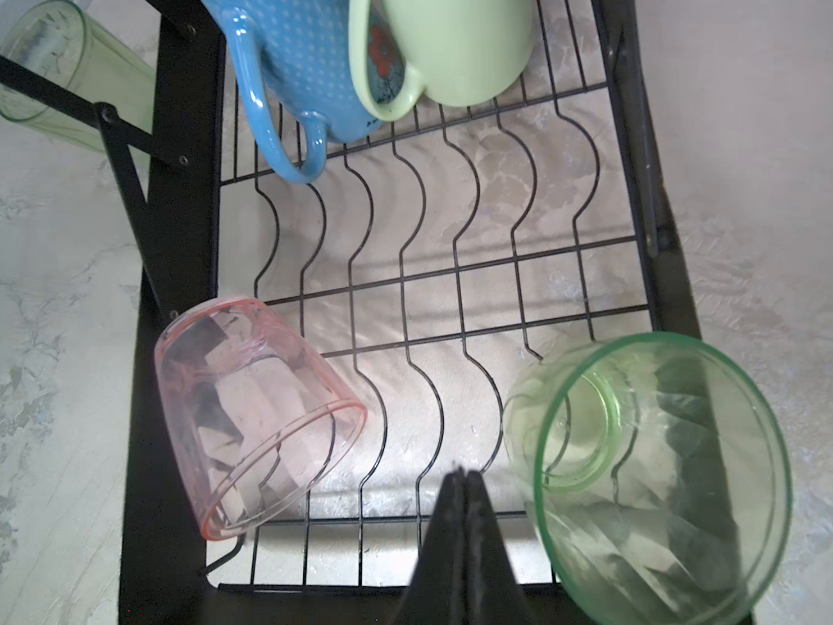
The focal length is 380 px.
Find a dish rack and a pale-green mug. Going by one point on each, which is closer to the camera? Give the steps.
Dish rack: at (477, 237), depth ≈ 23.6 cm
Pale-green mug: at (459, 3), depth ≈ 18.0 cm
Compare the depths: 18.0 < 23.6
Closer to the camera: pale-green mug
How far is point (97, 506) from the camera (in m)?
0.30
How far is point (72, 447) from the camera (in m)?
0.31
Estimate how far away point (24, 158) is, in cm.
38.1
